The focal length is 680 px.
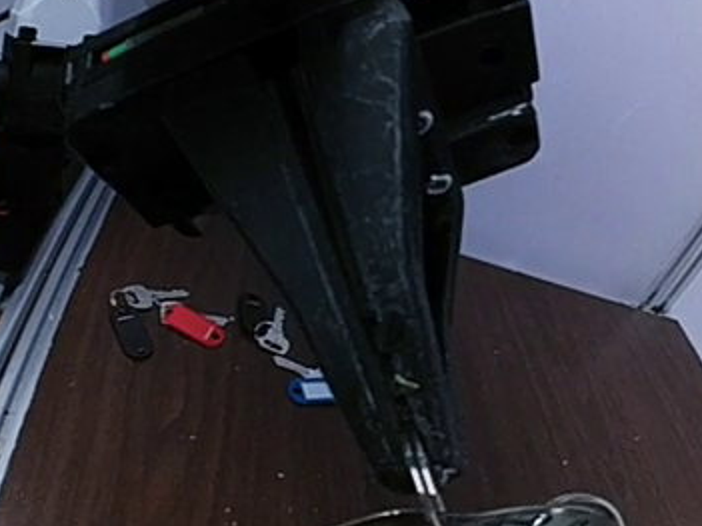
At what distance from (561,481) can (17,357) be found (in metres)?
0.417

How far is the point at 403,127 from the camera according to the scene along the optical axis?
10.8 cm

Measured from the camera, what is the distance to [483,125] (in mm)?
153

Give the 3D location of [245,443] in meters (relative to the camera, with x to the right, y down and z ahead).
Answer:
(-0.071, 0.119, 0.437)

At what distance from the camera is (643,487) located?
546 mm

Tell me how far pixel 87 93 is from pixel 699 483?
642 mm

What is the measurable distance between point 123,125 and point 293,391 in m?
0.382

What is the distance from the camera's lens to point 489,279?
2.374ft

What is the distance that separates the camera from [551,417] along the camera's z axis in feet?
1.899

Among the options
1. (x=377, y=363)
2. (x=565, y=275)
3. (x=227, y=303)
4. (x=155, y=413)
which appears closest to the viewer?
(x=377, y=363)

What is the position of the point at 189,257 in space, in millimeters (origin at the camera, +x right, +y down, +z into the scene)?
(-135, -4, 558)

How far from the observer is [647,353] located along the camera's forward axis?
2.401 ft

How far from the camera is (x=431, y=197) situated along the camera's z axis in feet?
0.468

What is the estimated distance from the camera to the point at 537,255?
2.747 feet

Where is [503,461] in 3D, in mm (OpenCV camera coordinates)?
(116, 158, 514)

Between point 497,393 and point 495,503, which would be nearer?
point 495,503

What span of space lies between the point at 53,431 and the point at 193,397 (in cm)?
10.2

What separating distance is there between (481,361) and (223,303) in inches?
9.25

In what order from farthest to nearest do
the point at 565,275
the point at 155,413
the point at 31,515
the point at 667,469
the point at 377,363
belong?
the point at 565,275 → the point at 667,469 → the point at 155,413 → the point at 31,515 → the point at 377,363

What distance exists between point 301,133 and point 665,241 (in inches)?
32.84

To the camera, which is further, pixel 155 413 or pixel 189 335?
pixel 189 335

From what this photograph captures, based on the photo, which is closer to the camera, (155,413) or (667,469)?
(155,413)

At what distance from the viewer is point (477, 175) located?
0.536 ft
